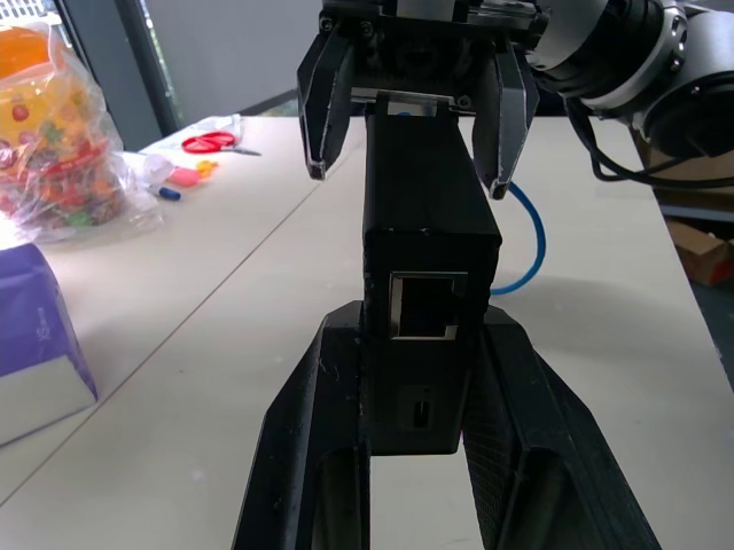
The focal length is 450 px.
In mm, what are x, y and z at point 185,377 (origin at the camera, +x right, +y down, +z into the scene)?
(-126, 67, 313)

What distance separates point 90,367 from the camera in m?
0.33

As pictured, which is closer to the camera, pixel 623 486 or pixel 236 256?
pixel 623 486

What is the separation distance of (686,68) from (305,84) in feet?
0.72

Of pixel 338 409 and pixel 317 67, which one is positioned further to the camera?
pixel 317 67

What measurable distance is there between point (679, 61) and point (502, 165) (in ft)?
0.63

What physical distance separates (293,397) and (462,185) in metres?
0.05

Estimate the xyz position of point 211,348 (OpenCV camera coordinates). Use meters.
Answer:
(-0.115, 0.051, 0.335)

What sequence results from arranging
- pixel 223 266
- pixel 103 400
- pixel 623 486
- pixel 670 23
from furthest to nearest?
1. pixel 223 266
2. pixel 103 400
3. pixel 670 23
4. pixel 623 486

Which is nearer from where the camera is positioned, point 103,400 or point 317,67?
point 317,67

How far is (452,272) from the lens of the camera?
0.07 metres

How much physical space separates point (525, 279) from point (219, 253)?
0.936 ft

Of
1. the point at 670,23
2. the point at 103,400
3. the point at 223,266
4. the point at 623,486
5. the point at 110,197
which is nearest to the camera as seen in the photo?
the point at 623,486

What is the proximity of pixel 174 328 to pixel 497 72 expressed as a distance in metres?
0.31

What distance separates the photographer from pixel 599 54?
23.2cm

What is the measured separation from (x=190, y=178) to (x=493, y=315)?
0.59 m

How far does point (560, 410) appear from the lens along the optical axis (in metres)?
0.07

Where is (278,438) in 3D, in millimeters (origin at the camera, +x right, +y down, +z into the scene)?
(-13, 23, 64)

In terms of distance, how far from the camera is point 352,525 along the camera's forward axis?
0.06 meters

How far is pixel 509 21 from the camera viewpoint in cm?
13.6

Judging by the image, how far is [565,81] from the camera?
0.822 ft

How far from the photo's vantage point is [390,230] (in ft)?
0.23

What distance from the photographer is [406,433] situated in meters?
0.09
